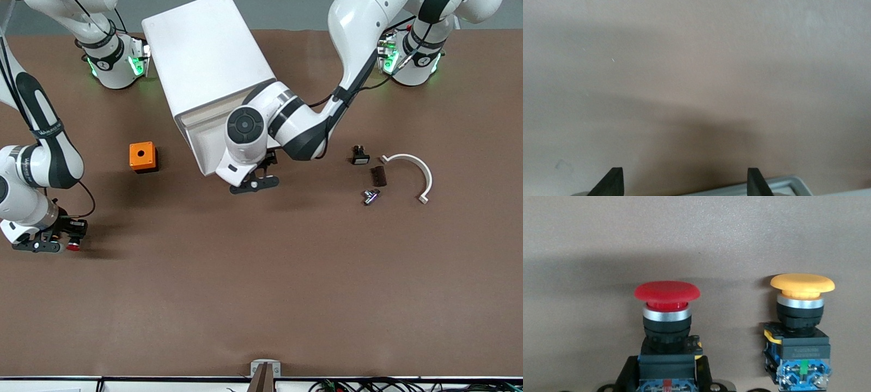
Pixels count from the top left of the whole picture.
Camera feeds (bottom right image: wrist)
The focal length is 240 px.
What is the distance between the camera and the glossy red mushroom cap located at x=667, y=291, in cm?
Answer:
That's 13.4 cm.
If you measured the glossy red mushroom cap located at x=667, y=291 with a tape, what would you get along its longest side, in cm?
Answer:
around 3.6 cm
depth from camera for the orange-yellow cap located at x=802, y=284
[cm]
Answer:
About 15.0 cm.
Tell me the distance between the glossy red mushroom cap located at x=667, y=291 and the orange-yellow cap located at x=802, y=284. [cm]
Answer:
8.5 cm
